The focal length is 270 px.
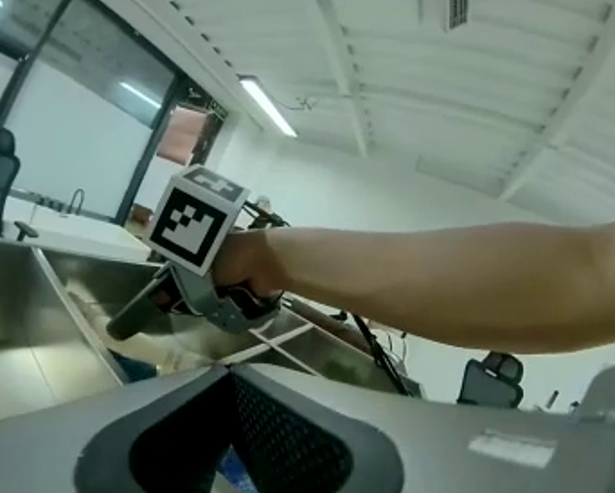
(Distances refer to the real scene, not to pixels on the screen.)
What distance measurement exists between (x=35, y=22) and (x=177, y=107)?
1955mm

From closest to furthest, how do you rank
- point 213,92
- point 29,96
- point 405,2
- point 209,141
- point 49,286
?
point 49,286 < point 405,2 < point 29,96 < point 213,92 < point 209,141

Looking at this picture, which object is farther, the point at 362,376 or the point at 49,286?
the point at 362,376

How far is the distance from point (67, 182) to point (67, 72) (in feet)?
3.743

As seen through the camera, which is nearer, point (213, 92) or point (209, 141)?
point (213, 92)

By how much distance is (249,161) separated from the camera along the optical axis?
12.996ft

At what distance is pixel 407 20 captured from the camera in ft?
4.187

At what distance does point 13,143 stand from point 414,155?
13.480ft

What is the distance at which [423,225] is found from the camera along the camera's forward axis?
3510mm

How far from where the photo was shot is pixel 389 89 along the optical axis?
240.5 cm

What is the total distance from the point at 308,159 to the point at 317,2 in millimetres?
2509

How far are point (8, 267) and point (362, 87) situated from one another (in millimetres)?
2966

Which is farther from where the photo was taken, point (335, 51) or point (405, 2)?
point (335, 51)

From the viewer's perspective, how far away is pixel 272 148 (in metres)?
4.060

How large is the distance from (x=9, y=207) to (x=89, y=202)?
963mm

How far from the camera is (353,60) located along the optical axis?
85.15 inches

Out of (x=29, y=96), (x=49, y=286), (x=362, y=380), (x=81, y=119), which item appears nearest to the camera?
(x=49, y=286)

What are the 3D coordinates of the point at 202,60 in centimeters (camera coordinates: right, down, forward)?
(-104.4, -208.2, 244.4)

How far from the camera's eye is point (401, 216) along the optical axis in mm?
3574

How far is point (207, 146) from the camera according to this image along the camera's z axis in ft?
11.522

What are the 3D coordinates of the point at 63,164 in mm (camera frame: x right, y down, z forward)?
(-2365, -807, 1891)

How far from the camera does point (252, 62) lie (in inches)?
102.66

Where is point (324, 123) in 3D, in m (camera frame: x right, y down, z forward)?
(0.285, -1.606, 3.467)
